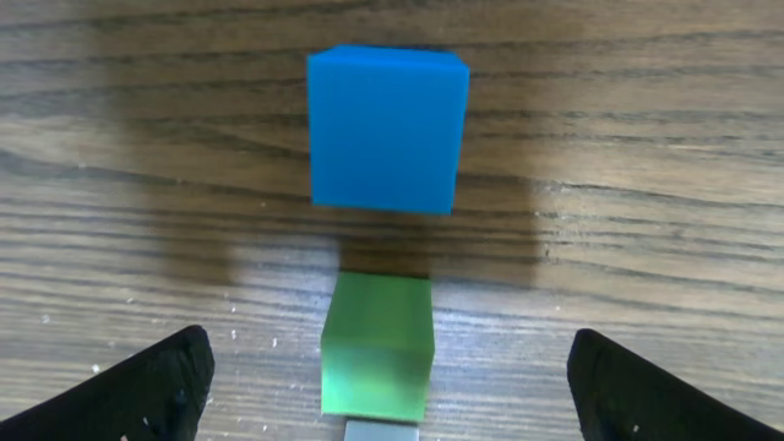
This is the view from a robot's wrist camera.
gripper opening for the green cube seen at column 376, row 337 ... 3 centimetres
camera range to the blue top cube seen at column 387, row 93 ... 7 centimetres
